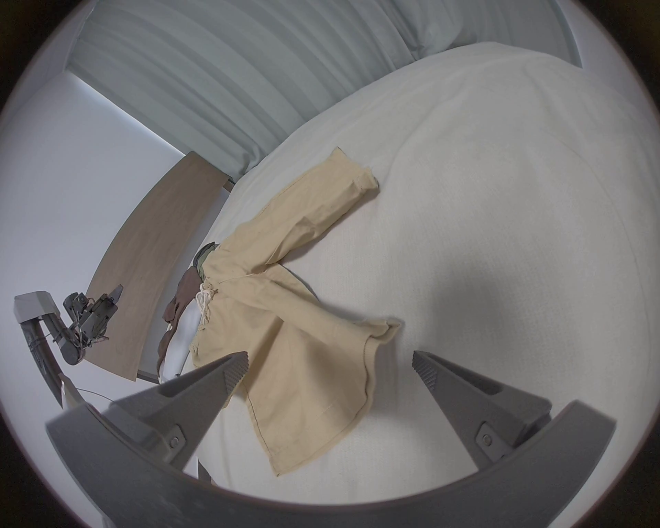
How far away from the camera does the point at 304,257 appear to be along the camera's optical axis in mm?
227

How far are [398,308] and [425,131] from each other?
9.97 inches

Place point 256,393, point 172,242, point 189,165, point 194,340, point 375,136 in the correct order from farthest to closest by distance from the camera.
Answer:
point 189,165 > point 172,242 > point 194,340 > point 375,136 > point 256,393

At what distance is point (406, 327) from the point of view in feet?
0.380

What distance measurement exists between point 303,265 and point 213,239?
72.7 centimetres

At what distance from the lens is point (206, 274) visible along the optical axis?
1.103 ft

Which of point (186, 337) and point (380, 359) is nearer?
point (380, 359)

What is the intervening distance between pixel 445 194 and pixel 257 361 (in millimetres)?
266

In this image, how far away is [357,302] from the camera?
15.0 cm

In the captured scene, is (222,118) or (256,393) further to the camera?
(222,118)

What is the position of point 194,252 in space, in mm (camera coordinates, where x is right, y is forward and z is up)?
(-844, 951, 77)

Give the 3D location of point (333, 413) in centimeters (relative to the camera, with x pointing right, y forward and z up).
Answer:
(0.3, 10.7, -10.8)

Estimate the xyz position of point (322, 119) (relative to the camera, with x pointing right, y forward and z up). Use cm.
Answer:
(-3.0, 68.9, 67.7)

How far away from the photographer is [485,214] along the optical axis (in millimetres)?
108

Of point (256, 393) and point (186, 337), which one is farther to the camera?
point (186, 337)

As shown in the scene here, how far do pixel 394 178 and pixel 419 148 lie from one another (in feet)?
0.202

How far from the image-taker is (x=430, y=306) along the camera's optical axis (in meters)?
0.113

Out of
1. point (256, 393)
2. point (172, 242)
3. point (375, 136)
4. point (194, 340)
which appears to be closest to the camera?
point (256, 393)

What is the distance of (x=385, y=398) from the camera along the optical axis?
100mm

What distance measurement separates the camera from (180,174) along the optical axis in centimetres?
94.1

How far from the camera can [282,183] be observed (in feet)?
1.525

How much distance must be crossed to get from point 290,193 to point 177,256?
37.86 inches

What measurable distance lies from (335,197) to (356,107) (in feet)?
1.791
